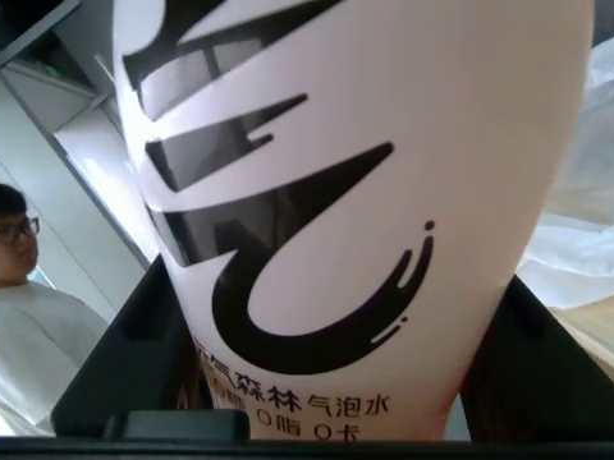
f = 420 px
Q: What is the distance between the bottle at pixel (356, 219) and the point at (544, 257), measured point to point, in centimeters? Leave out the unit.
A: 40.7
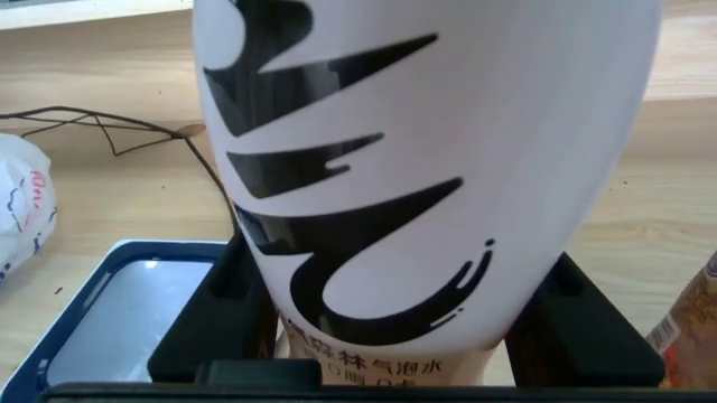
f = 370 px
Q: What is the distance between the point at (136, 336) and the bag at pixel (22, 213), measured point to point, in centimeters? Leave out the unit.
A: 21.6
